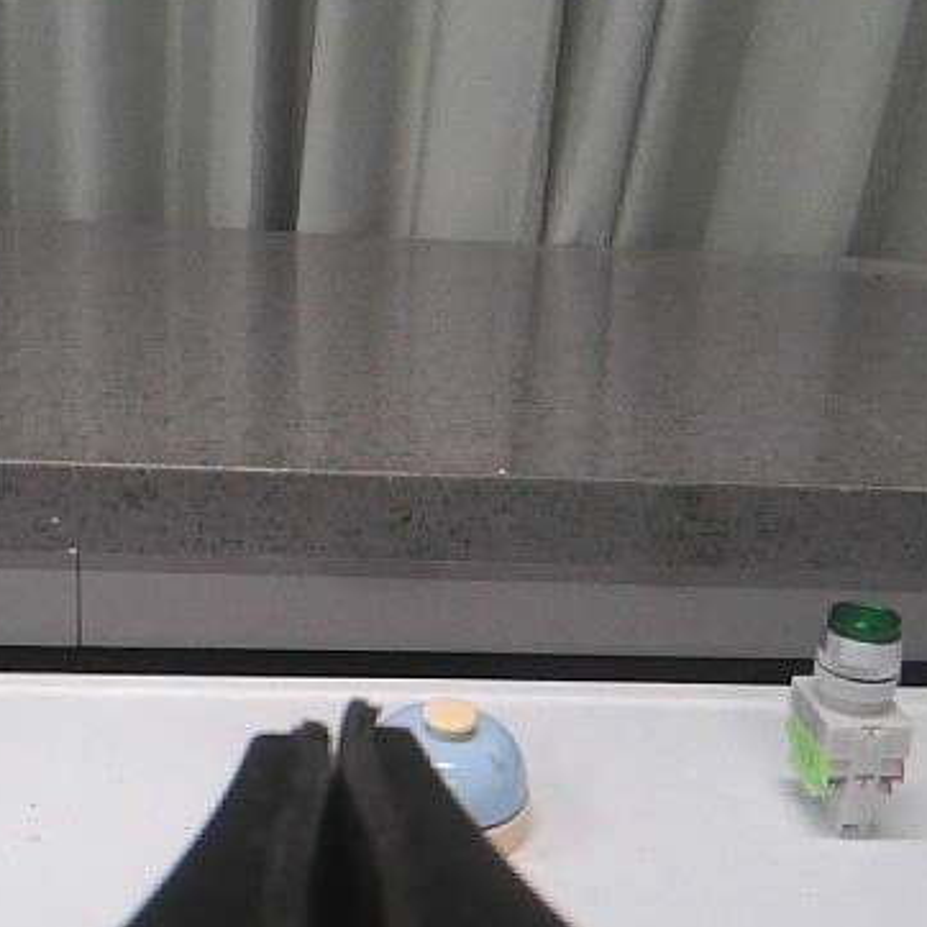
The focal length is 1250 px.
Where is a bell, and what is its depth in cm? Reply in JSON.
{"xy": [469, 772], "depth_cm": 42.7}
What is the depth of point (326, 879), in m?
0.104
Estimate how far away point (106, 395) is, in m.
0.594
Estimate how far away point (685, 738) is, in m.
0.515
